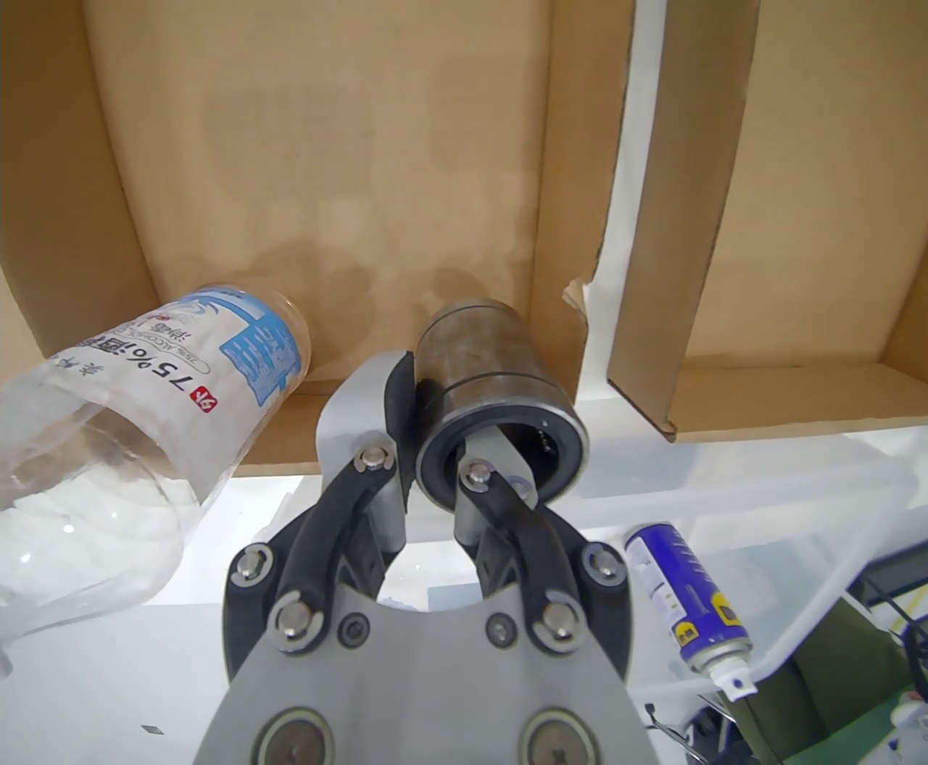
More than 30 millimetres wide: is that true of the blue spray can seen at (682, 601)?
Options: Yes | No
Yes
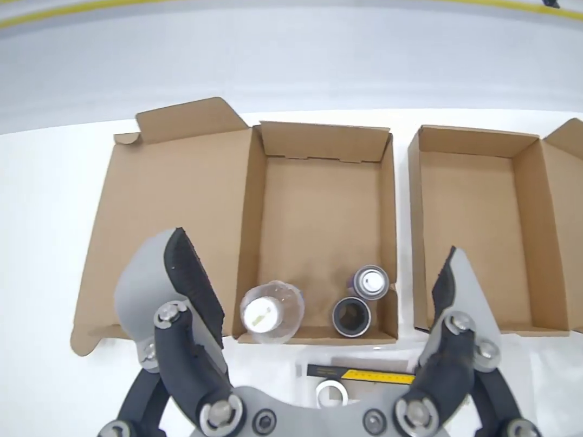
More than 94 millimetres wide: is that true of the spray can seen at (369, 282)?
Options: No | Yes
No
